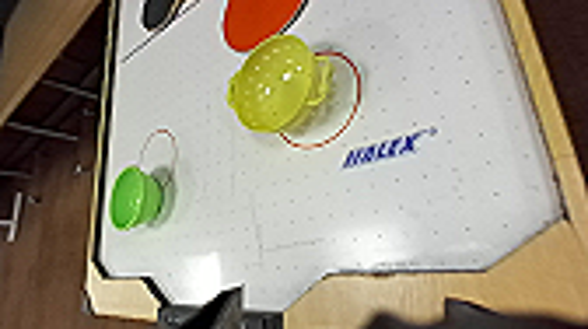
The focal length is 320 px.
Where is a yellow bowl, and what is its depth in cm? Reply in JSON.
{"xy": [274, 82], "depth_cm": 41.6}
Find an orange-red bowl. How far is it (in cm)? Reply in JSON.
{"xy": [260, 19], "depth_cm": 47.2}
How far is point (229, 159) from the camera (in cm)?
47.1
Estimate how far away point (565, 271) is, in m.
0.21
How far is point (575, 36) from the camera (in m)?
0.84
